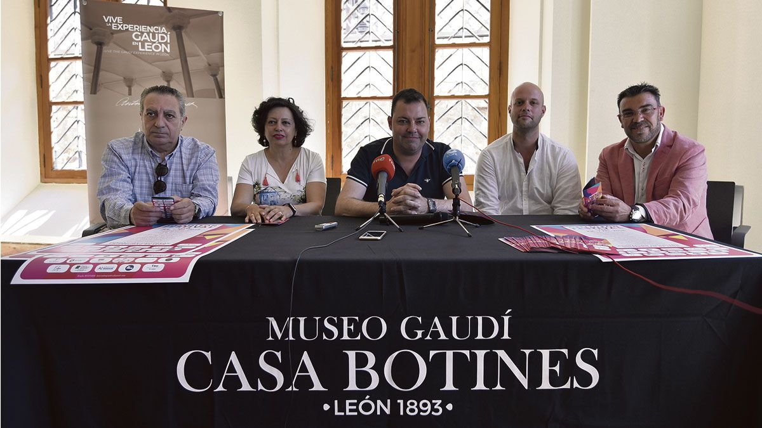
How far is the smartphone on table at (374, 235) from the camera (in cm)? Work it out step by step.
Opposite edges: (359, 236), (385, 235)
Real size ≈ 7.7 cm
Size in pixels = sqrt((385 - 359)^2 + (236 - 235)^2) = 26 px
Focal length ≈ 460 px
Depth = focal length * real size / size in pixels = 460 * 7.7 / 26 = 136.2 cm
